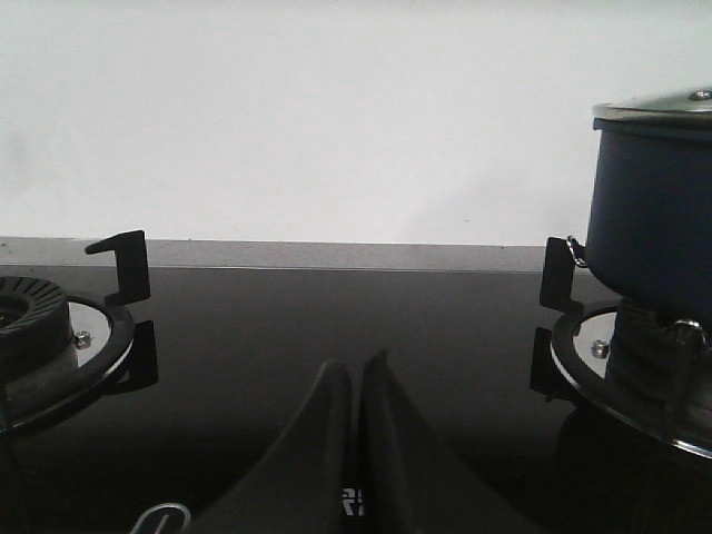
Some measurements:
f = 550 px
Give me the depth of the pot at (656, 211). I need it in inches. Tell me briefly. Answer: The pot at (656, 211) has a depth from the camera of 9.7 inches.
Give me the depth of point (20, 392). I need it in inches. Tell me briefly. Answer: Point (20, 392) has a depth from the camera of 11.2 inches.
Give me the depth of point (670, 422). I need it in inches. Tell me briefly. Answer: Point (670, 422) has a depth from the camera of 10.3 inches.
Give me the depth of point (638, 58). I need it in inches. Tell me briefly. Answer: Point (638, 58) has a depth from the camera of 20.3 inches.
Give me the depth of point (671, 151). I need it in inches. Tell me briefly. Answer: Point (671, 151) has a depth from the camera of 9.2 inches.
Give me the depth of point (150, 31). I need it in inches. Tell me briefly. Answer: Point (150, 31) has a depth from the camera of 19.9 inches.
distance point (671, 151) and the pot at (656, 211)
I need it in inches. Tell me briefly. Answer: The direct distance between point (671, 151) and the pot at (656, 211) works out to 1.1 inches.
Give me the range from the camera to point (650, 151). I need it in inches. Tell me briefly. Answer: Point (650, 151) lies at roughly 9.6 inches from the camera.
